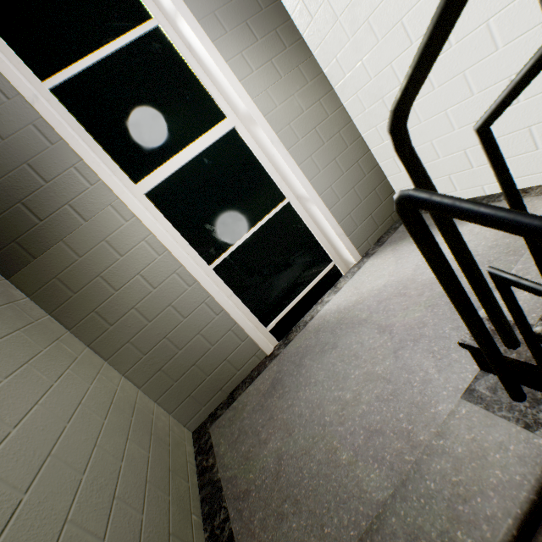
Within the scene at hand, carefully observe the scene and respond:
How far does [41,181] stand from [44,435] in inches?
62.2

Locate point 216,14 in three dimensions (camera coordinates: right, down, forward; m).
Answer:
(-0.43, -2.03, 2.14)

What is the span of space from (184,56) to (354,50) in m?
1.38

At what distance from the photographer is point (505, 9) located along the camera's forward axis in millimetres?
1438

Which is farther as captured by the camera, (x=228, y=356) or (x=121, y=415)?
(x=228, y=356)

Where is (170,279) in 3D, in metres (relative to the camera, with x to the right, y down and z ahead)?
(-0.79, 0.06, 2.14)

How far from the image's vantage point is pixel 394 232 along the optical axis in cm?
271

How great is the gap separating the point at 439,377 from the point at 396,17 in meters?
2.26

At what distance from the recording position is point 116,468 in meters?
1.30

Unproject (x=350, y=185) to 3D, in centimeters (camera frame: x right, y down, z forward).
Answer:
(78, -85, 267)

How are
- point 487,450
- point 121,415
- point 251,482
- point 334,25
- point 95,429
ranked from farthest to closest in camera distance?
point 334,25 > point 121,415 > point 251,482 > point 95,429 > point 487,450

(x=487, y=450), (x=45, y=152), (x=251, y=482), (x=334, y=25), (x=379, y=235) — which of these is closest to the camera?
(x=487, y=450)

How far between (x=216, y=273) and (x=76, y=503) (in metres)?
1.68

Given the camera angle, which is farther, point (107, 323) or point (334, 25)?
point (334, 25)

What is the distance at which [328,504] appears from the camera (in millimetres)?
1170

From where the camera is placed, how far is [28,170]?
1.79 meters

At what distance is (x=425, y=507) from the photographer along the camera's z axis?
958 millimetres

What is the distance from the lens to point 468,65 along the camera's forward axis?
171 centimetres

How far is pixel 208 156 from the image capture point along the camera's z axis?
7.77 ft

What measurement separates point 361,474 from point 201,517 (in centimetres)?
100

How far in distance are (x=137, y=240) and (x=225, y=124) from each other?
4.12 ft

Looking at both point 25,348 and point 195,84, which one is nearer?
point 25,348

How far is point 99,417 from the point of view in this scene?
1.49 meters
